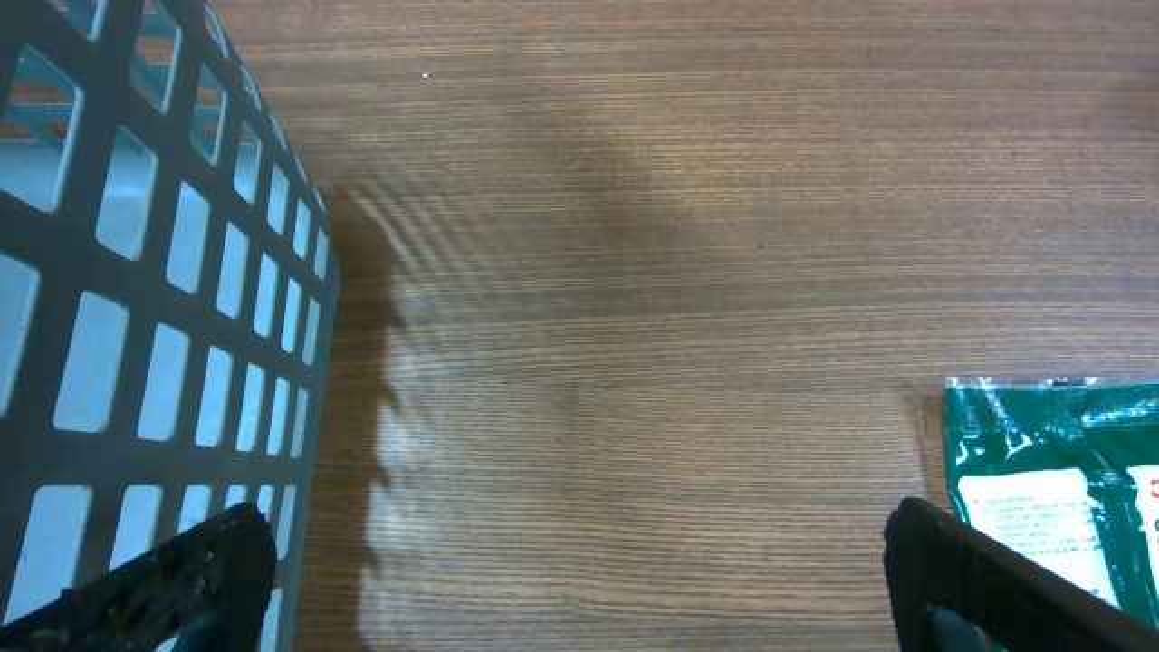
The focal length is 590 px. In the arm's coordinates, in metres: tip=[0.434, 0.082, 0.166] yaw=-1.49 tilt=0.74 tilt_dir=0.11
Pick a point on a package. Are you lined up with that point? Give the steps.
Package: at (1053, 441)
Going straight down, the gripper lands at: (586, 514)
Gap right in the image ≈ 0.217 m
Gap up in the image ≈ 0.035 m
Image right, in the arm's axes = (cos(yaw), sin(yaw)) = (cos(-1.49), sin(-1.49)) = (0.081, -0.997)
Image up, in the arm's axes = (-sin(yaw), cos(yaw)) = (0.997, 0.081)
Move = gap right · image right + gap up · image up = 0.217 · (0.081, -0.997) + 0.035 · (0.997, 0.081) = (0.052, -0.214) m
Target = tip + move = (0.434, 0.082) + (0.052, -0.214) = (0.486, -0.132) m
Distance to move = √(0.052² + (-0.214)²) = 0.220 m
Lined up (within 0.02 m)? 0.220 ≥ 0.02, so no
